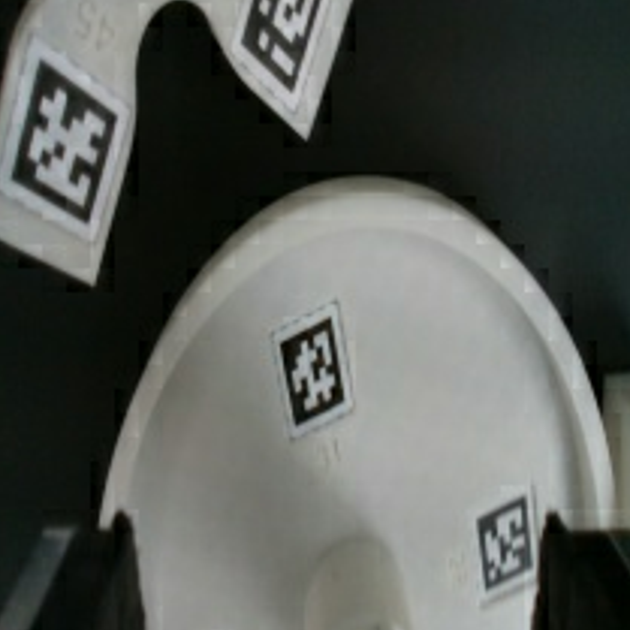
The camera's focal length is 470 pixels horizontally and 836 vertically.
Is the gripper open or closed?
It is open
Is point 417,516 less than 8 centimeters out from the lens? Answer yes or no.
No.
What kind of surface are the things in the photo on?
They are on a plain, dark, nearly black surface.
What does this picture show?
A gripper's dark fingers are at the bottom corners of a view of a large, round white object and another pale piece at the upper left, both with square black-and-white marker stickers on them.
distance camera point 110,116
12.8 centimeters.
